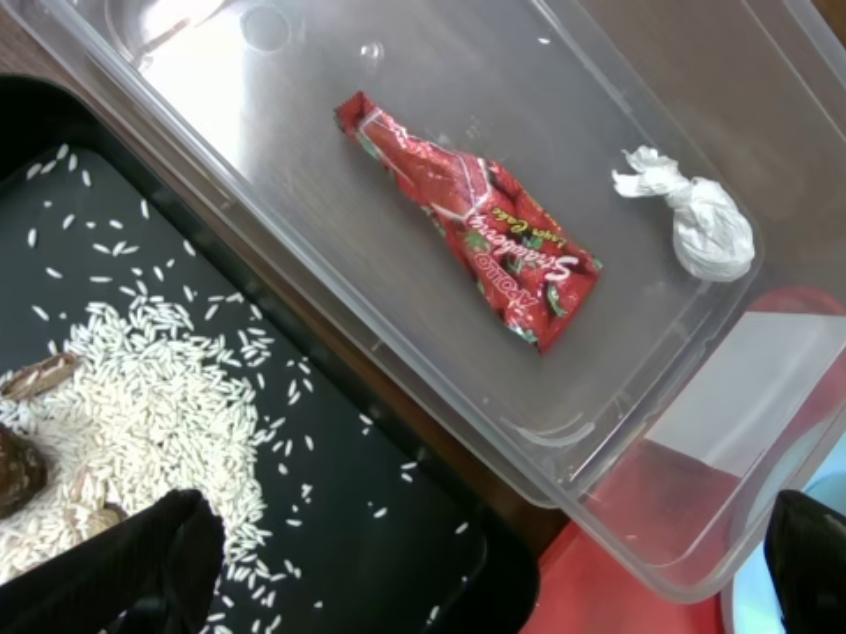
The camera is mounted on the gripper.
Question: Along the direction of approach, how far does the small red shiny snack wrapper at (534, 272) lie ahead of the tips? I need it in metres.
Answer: 0.17 m along the approach axis.

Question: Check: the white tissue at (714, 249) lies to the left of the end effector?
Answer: No

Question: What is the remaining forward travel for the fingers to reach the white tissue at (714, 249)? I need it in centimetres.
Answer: Something like 19 cm.

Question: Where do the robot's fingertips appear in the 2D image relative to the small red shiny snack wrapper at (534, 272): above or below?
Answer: In the 2D image, the robot's fingertips are below the small red shiny snack wrapper at (534, 272).

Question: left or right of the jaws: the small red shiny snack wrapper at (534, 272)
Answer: Right, that's it.

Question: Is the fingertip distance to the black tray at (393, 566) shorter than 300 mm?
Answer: Yes

